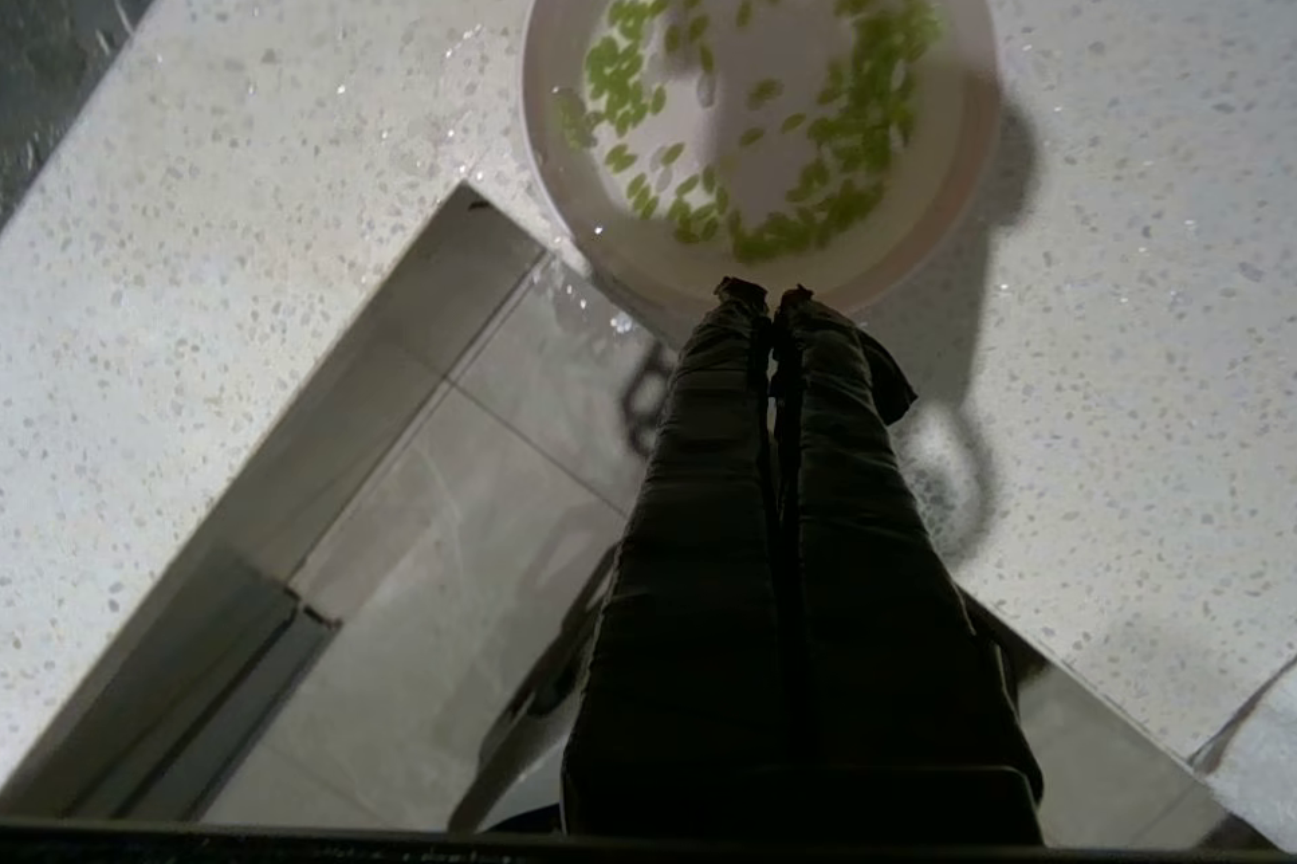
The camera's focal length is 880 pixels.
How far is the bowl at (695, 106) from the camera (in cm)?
22.3
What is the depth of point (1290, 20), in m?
0.257
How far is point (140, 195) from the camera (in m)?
0.262
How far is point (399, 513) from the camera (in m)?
1.290
